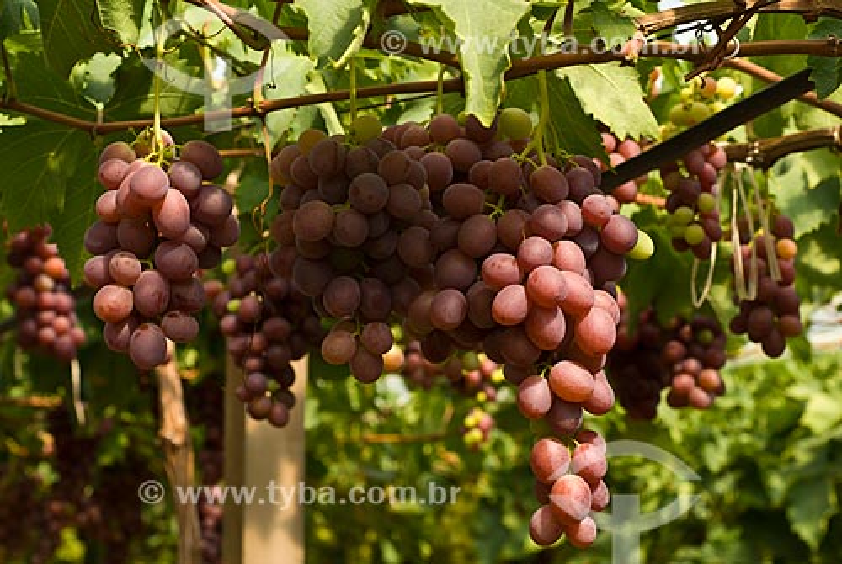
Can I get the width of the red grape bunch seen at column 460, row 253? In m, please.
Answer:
0.208 meters
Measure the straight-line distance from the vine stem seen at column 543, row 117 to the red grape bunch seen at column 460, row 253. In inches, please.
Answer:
4.2 inches
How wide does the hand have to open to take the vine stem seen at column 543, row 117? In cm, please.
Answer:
0.5 centimeters
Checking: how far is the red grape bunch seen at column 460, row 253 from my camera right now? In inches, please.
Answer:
40.6 inches
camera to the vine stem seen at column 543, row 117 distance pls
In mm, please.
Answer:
1080 millimeters
